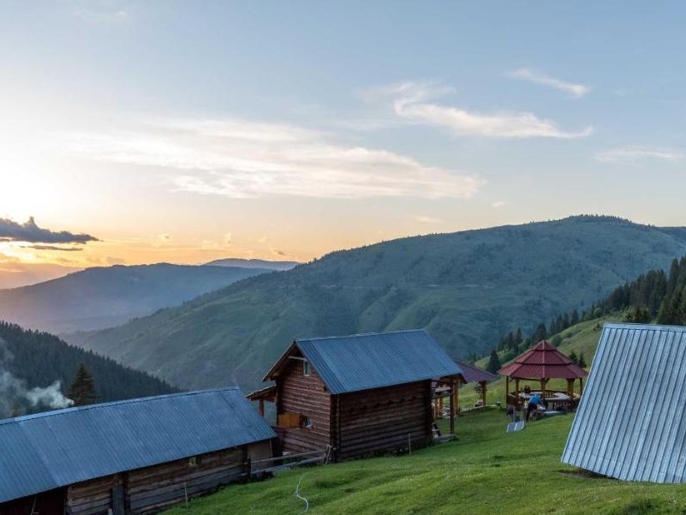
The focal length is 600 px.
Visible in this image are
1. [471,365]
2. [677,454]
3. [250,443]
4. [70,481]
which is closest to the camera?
[677,454]

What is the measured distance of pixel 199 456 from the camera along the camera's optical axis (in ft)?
116

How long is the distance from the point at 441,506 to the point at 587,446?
237 inches

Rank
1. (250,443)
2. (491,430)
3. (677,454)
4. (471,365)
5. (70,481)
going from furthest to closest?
(471,365), (491,430), (250,443), (70,481), (677,454)

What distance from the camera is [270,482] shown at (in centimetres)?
3385

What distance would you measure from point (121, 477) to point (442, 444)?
69.5 feet

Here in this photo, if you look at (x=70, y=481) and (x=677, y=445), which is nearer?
(x=677, y=445)

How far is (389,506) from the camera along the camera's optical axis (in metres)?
21.7

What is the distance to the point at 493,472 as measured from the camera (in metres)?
22.6

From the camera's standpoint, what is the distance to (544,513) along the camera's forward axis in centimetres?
1683

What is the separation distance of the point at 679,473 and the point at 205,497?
25224mm

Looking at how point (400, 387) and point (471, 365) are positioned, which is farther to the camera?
point (471, 365)

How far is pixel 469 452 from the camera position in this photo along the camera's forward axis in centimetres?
3512

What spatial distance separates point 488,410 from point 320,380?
24.2 metres

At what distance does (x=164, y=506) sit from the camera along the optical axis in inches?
1318

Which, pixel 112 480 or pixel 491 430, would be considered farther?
pixel 491 430

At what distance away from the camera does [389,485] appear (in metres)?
24.9

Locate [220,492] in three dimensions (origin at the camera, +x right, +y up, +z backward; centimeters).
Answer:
(-693, -1350, -3447)

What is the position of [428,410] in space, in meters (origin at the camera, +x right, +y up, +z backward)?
(6.34, -11.30, -43.48)

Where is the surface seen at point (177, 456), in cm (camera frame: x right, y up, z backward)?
(-916, -1120, -3398)

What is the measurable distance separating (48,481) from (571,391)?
43.4 meters

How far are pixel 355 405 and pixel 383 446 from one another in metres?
3.79

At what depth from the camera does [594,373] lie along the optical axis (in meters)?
22.8
